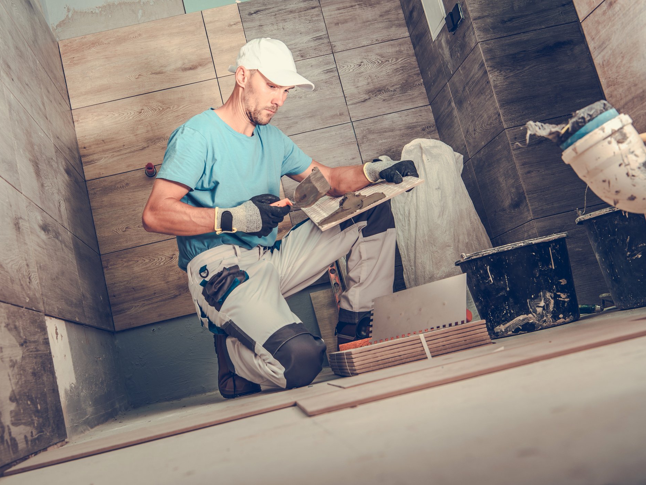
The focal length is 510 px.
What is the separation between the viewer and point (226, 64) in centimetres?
297

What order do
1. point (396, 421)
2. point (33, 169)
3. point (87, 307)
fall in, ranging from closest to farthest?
point (396, 421) < point (33, 169) < point (87, 307)

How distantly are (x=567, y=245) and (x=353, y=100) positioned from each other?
1.46 m

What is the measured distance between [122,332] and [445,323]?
1.84 m

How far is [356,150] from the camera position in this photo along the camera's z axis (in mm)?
2952

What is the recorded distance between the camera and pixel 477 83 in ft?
8.00

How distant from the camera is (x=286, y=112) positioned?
2.97 meters

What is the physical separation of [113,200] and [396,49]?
189 cm

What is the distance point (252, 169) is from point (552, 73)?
1.45 meters

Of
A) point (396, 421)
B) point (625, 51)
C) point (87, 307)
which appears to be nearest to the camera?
point (396, 421)

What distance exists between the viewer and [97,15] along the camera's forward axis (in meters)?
3.00

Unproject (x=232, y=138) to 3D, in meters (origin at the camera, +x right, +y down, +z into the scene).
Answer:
(-0.37, -0.42, 2.06)

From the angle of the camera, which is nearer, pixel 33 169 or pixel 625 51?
pixel 625 51

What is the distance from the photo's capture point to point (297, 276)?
84.0 inches

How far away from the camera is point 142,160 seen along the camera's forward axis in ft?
9.37

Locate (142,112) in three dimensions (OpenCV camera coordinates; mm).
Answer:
(-1036, -748, 2912)

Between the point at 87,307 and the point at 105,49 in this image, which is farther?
the point at 105,49

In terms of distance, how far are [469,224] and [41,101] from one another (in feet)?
6.67

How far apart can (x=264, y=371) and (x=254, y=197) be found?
0.62 m

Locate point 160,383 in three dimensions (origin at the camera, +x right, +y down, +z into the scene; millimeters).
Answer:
(-874, 756, 2716)

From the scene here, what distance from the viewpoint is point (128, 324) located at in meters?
2.72

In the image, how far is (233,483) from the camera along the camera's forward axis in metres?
0.59

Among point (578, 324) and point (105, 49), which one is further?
point (105, 49)
